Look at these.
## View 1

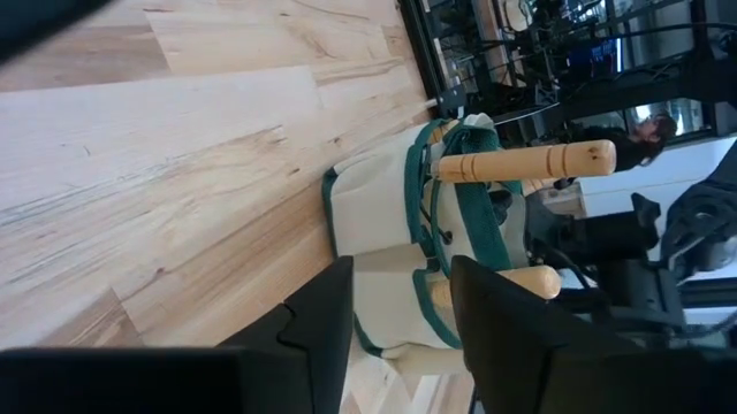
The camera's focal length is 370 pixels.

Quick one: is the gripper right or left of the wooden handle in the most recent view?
Left.
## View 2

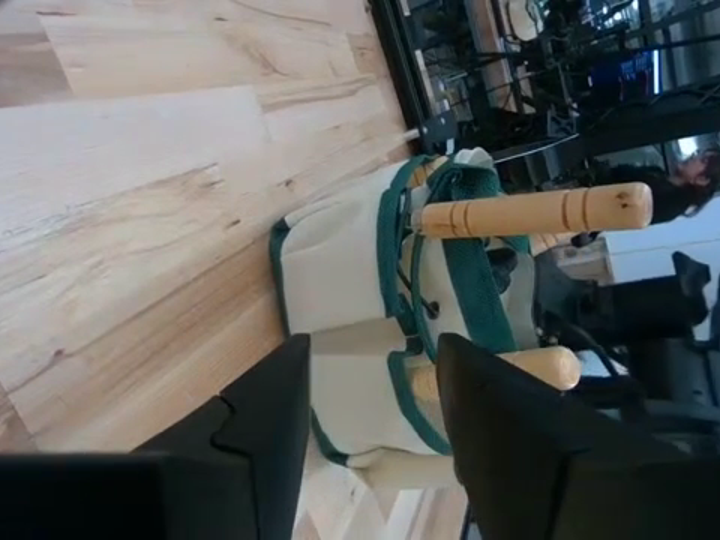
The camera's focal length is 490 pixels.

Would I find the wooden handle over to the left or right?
Right.
